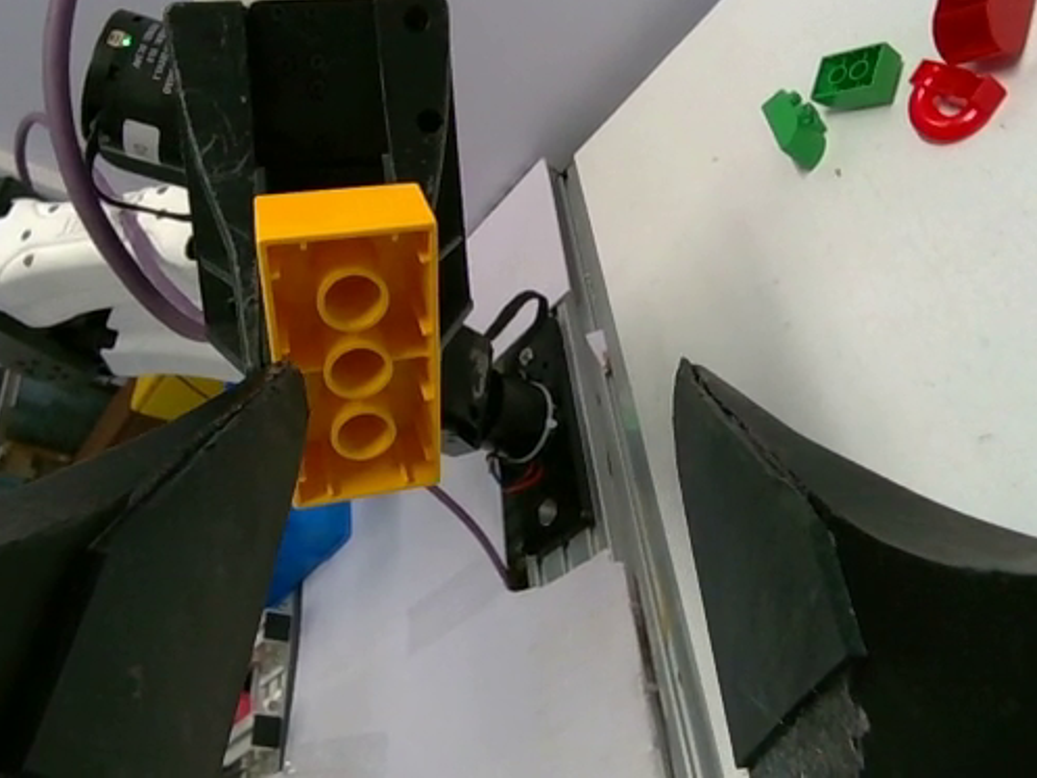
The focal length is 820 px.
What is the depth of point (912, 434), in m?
0.417
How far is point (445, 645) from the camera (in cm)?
67.1
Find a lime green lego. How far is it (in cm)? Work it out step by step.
Pixel: (860, 78)
Opposite edges: (816, 82), (899, 72)
Apparent span = √((899 - 816)² + (82 - 72)²) = 84 px
True span ≈ 5.1 cm
Distance from the camera = focal length × true span / apparent span = 820 × 5.1 / 84 = 49.8 cm
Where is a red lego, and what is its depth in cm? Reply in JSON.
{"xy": [985, 5], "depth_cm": 42.6}
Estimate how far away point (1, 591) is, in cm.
6.3
